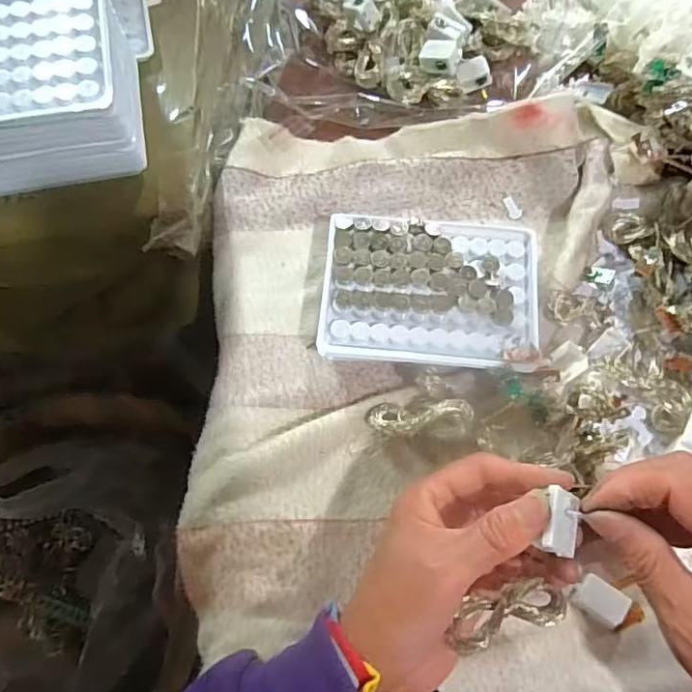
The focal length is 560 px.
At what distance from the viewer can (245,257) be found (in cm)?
38.3

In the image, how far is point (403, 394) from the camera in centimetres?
33.9

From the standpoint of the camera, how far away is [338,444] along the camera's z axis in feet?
1.100

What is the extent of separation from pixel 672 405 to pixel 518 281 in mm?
116

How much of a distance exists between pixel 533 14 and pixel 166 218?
33.5 cm

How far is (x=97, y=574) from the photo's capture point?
0.703 meters

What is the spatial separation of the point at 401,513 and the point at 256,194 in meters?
0.241

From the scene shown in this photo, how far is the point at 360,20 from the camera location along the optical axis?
0.418 m

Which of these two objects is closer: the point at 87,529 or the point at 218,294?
the point at 218,294

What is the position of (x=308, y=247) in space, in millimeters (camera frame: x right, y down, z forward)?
(-25, -66, 384)

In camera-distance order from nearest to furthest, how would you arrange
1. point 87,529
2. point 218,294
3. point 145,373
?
1. point 218,294
2. point 87,529
3. point 145,373

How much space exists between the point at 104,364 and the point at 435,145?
63.2 cm

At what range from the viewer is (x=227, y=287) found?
15.08 inches

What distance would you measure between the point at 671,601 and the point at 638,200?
270 millimetres

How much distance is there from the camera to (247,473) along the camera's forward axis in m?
0.327

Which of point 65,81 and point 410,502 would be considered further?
point 65,81

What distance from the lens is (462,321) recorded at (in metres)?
0.335

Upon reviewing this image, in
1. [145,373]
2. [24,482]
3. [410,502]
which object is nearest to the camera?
[410,502]

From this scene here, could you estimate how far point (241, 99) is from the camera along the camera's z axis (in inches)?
17.18

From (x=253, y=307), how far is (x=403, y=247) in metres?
0.105

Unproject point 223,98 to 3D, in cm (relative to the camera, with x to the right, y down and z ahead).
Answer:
(-9.3, -18.9, 43.8)

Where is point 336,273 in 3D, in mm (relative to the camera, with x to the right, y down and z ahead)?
(-5, -43, 344)

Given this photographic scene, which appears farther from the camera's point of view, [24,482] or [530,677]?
[24,482]
